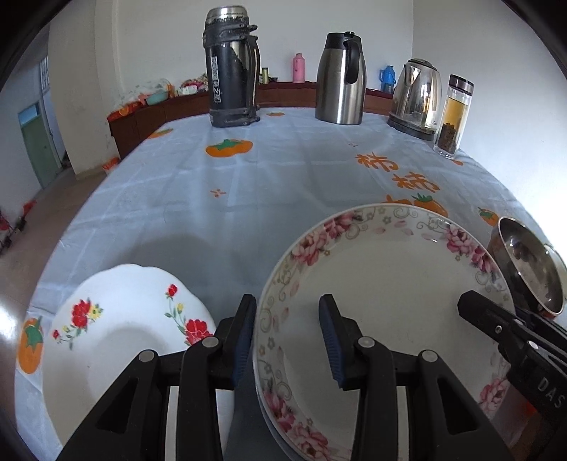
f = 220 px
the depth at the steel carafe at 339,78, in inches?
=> 15.5 inches
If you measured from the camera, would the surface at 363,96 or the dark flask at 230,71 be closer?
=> the dark flask at 230,71
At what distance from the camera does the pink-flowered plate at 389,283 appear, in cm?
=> 13.7 centimetres
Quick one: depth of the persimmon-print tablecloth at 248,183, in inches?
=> 10.6 inches
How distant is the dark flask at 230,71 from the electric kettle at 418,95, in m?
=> 0.499 metres
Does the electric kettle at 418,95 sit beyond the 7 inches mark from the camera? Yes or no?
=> yes
